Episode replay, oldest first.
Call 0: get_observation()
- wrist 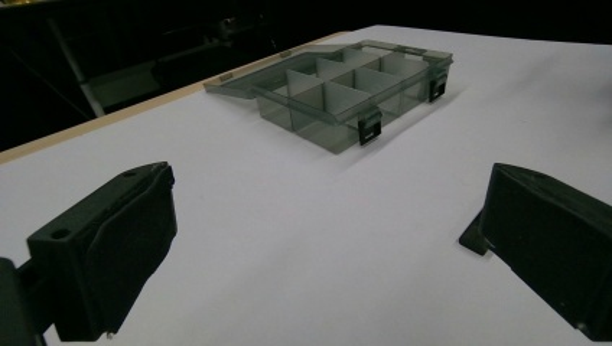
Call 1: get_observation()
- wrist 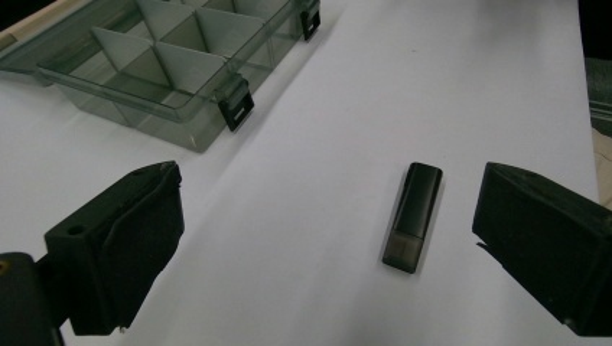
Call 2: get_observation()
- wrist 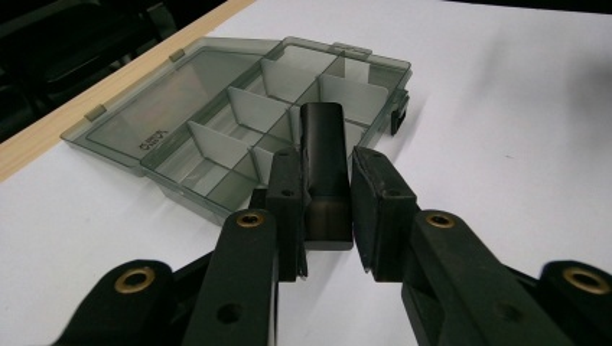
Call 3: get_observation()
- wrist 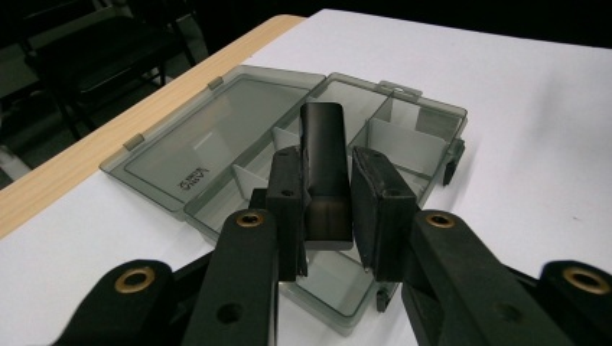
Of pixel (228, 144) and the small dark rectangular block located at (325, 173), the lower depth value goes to the small dark rectangular block located at (325, 173).
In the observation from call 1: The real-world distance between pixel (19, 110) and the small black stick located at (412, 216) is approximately twelve inches.
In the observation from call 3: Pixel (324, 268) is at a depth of eight inches.
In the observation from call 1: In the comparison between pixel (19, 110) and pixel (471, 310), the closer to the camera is pixel (471, 310).
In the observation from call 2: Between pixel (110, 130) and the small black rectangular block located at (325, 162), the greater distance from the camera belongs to pixel (110, 130).
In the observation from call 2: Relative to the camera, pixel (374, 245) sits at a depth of three inches.
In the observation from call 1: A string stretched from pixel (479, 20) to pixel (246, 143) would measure nine inches.
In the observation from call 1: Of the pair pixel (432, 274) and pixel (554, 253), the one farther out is pixel (432, 274).
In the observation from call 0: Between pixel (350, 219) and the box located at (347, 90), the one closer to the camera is pixel (350, 219).
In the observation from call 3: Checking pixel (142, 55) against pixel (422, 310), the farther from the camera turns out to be pixel (142, 55).
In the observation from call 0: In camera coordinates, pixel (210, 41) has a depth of sixty-one inches.
